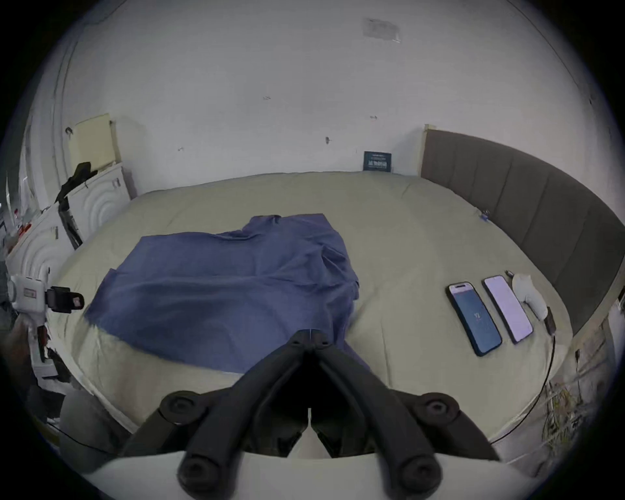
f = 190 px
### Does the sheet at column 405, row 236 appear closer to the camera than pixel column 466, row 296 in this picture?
no

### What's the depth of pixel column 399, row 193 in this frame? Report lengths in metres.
Pixel column 399, row 193 sits about 0.659 m away.

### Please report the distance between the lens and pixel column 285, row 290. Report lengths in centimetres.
27.0 cm, roughly.

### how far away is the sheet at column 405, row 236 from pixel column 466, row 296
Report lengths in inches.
Somewhere around 8.3 in.

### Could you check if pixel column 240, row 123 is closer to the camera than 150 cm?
yes

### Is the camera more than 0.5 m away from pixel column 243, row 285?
no

